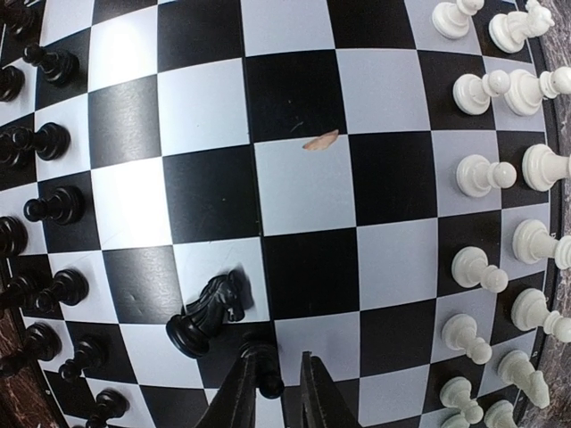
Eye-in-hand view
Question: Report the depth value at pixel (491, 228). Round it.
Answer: 10 centimeters

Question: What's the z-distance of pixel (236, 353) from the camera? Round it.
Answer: 11 centimeters

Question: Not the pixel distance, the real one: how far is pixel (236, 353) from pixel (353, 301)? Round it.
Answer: 5 centimeters

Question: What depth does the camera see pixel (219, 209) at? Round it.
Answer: 10 centimeters

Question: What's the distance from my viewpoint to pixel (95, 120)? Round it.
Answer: 10 centimeters

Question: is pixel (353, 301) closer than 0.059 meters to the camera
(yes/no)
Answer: no

